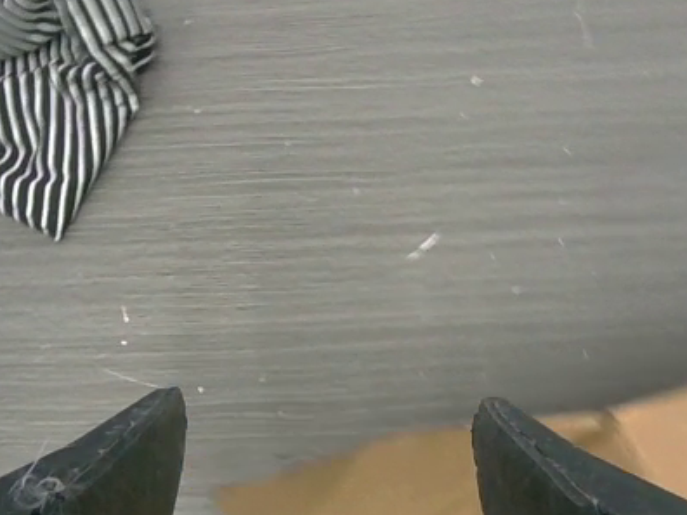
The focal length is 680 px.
Looking at the spot at (245, 0) and the spot at (528, 474), the camera sits closer to the spot at (528, 474).
The spot at (526, 489) has a depth from the camera of 11 cm.
The spot at (245, 0) and the spot at (313, 210) sit about 17 cm from each other.
The z-distance from the camera to the spot at (193, 47) is 48 cm.
From the lens, the spot at (313, 210) is about 43 cm away.
The spot at (21, 248) has a depth from the camera of 43 cm.
